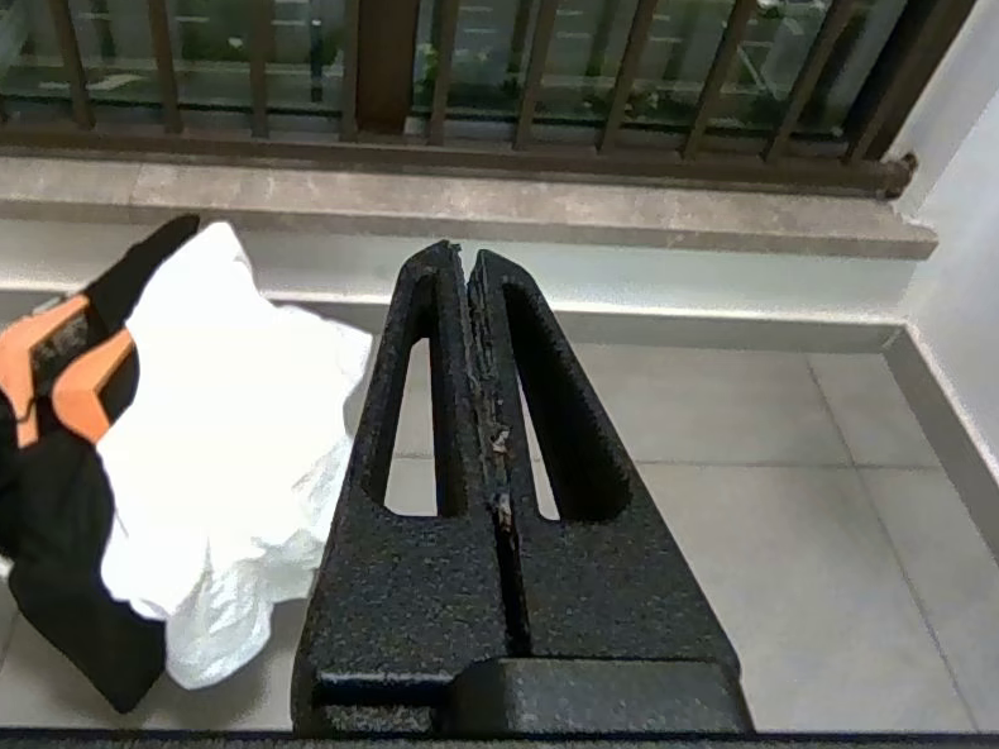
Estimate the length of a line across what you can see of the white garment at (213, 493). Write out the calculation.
True span ≈ 37.9 cm
Edge pixels: (171, 674), (260, 293)
Span in pixels = √((260 - 171)² + (674 - 293)²) = 391 px
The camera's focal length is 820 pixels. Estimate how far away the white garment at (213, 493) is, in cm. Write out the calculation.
Depth = focal length · true span / span in pixels = 820 · 37.9 / 391 = 79.5 cm
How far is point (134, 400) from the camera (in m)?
0.83
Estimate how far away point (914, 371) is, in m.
1.32
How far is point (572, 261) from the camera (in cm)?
126.8
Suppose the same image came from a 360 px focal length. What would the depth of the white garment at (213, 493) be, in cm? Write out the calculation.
Depth = focal length · true span / span in pixels = 360 · 37.9 / 391 = 34.9 cm
